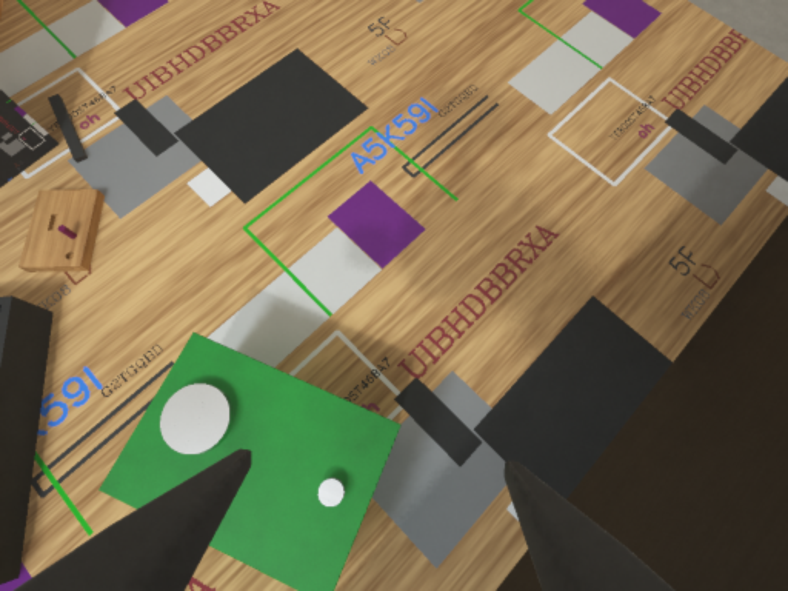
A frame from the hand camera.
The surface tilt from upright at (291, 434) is 90°.
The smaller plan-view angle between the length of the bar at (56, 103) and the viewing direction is 35°.
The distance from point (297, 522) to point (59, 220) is 315 mm.
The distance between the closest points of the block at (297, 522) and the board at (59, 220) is 143 mm.
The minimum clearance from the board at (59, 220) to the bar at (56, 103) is 34 mm.
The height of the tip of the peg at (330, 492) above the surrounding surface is 8 mm.
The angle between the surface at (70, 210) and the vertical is 90°.
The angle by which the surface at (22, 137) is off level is 90°.
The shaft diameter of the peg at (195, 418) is 38 mm.
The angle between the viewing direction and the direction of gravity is 19°.
